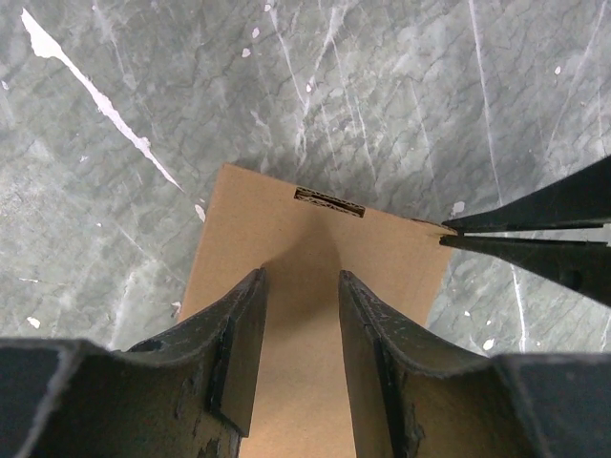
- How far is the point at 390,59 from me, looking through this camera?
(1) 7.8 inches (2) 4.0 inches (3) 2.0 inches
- 1
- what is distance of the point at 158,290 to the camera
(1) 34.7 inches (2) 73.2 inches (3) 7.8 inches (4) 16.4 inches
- 3
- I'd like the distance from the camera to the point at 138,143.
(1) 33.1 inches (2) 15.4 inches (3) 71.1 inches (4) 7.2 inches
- 4
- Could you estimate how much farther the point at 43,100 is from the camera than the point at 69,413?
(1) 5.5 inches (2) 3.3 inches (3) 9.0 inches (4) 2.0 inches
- 1
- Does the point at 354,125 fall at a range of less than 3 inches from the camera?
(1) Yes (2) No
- 2
